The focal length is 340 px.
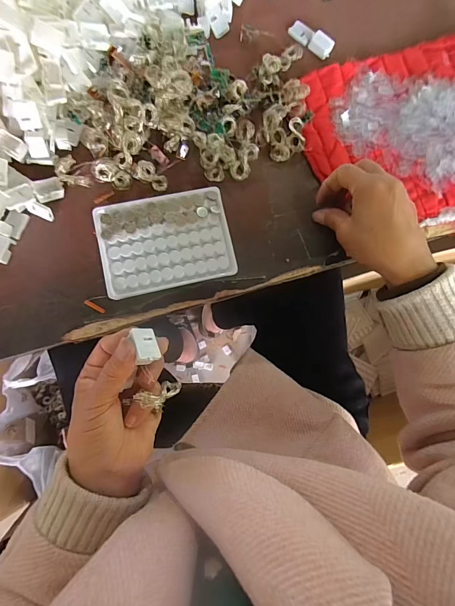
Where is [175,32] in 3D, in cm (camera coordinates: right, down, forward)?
(-5.9, -30.6, 38.5)

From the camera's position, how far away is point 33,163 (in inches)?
13.72

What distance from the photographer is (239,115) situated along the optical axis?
14.97 inches

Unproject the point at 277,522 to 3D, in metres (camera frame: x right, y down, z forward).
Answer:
(0.028, 0.124, 0.193)

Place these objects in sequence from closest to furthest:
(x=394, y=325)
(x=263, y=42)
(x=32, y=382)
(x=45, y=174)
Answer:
(x=394, y=325) < (x=45, y=174) < (x=263, y=42) < (x=32, y=382)

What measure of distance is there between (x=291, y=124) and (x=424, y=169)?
0.541 ft

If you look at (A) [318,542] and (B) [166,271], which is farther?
(B) [166,271]

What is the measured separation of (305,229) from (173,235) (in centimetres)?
14.5

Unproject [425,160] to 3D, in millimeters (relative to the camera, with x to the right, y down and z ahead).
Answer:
(227, -164, 390)

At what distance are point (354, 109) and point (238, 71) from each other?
0.466ft

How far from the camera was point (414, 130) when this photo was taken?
0.392m

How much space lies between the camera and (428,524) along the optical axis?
0.615 ft

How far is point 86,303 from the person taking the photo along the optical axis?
345 mm

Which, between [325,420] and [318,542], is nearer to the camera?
[318,542]

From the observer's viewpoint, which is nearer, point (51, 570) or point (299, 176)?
point (51, 570)

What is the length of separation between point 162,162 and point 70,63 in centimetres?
12.0

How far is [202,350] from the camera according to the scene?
1.046 m

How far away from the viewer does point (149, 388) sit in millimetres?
275

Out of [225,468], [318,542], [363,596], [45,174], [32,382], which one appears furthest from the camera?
[32,382]

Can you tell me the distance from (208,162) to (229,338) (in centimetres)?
74.9

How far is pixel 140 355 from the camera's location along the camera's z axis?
254mm

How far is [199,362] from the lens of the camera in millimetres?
1046

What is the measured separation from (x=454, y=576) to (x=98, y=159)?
0.410 meters
